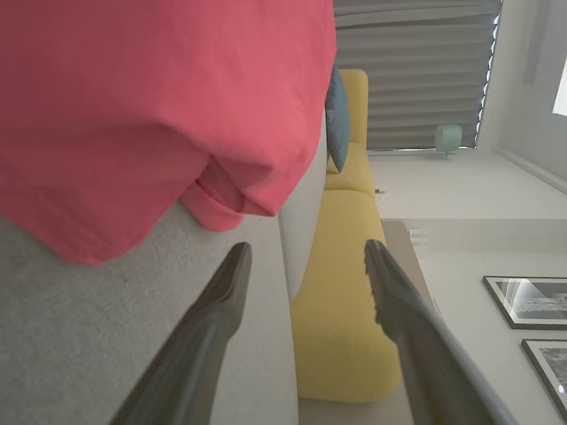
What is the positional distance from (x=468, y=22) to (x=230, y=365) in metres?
4.025

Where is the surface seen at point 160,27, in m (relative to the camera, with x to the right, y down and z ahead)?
(-0.028, -0.042, 0.068)

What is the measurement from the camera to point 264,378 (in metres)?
0.350

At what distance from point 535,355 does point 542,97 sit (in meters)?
2.674

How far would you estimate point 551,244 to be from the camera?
6.069 ft

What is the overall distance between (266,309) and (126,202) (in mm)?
282

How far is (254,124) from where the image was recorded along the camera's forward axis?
0.331ft

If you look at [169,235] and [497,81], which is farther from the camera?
[497,81]

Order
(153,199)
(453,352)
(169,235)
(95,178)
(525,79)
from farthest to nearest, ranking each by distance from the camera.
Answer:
(525,79)
(169,235)
(153,199)
(95,178)
(453,352)

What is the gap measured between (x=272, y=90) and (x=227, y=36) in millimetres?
44

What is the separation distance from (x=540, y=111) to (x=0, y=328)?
378.3cm

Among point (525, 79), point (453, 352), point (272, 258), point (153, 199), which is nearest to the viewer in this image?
point (453, 352)

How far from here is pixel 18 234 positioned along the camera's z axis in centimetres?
10.9

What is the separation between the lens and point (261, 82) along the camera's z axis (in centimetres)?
11.0

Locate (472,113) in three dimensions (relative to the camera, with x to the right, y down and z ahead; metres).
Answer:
(2.280, -1.207, 3.318)

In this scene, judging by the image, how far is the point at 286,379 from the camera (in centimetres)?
47.5

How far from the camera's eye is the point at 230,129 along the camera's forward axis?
0.087 meters

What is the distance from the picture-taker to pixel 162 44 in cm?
6.8

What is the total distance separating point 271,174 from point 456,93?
3.995 meters

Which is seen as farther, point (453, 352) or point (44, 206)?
point (44, 206)

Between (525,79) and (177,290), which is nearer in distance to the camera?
(177,290)

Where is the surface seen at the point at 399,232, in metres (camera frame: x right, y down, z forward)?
(0.767, 0.134, 1.847)

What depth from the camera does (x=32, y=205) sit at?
9.9cm
